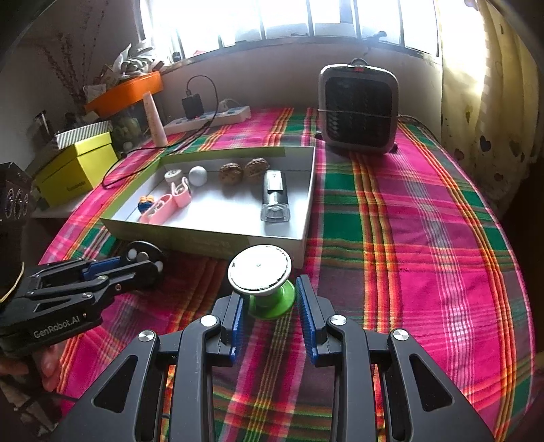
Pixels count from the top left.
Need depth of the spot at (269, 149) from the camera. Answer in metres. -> It's about 0.246 metres away.
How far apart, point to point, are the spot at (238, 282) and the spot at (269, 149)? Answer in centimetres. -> Around 19.1 centimetres.
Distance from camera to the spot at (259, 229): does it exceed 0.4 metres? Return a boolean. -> False
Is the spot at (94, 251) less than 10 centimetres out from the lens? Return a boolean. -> False
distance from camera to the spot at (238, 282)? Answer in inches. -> 3.9 inches.
